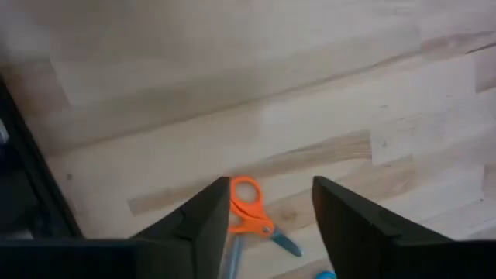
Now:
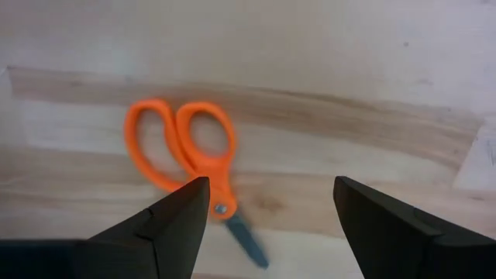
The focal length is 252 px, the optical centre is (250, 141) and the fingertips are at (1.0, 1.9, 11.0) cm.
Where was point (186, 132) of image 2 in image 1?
[234, 195]
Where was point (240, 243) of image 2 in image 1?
[283, 247]
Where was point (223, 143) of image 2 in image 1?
[255, 194]
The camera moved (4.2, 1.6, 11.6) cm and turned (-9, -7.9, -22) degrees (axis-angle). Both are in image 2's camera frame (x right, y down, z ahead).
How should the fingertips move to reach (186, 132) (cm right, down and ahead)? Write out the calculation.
Match in image 1: (234, 195)
Lens distortion: small
With the camera's turn undone = (234, 195) rotated by (9, 7.9, 22) degrees = (257, 152)
Shift in x = 257 - 186 = 71 px
Pixels from centre = 257 - 250 = 7 px
Depth = (focal length · move right - pixels from centre · move ahead) / shift = (252 · 4.2 - 7 · 11.6) / 71 = (1058.4 - 81.2) / 71 = 977.2 / 71 = 13.8 cm
Right of the camera = (x - centre x) · depth / focal length = (186 - 250) · 13.8 / 252 = -3.5 cm
Down from the camera = (y - centre y) · depth / focal length = (132 - 141) · 13.8 / 252 = -0.5 cm
Offset = (right, down, depth) - fingertips = (-3.5, -0.5, 13.8) - (1.0, 1.9, 11.0) = (-4.5, -2.4, 2.8) cm
Between the fingers? no
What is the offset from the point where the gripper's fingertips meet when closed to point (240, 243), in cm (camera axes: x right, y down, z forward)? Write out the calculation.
Match in image 1: (283, 247)
Lens distortion: small
With the camera's turn undone = (283, 247) rotated by (9, 7.9, 22) degrees = (282, 216)
Shift in x = 282 - 240 = 42 px
Pixels from centre = 282 - 250 = 32 px
Depth = (focal length · move right - pixels from centre · move ahead) / shift = (252 · 4.2 - 32 · 11.6) / 42 = (1058.4 - 371.2) / 42 = 687.2 / 42 = 16.4 cm
Right of the camera = (x - centre x) · depth / focal length = (240 - 250) · 16.4 / 252 = -0.7 cm
Down from the camera = (y - centre y) · depth / focal length = (243 - 141) · 16.4 / 252 = 6.6 cm
Offset = (right, down, depth) - fingertips = (-0.7, 6.6, 16.4) - (1.0, 1.9, 11.0) = (-1.7, 4.7, 5.4) cm
Between the fingers? no
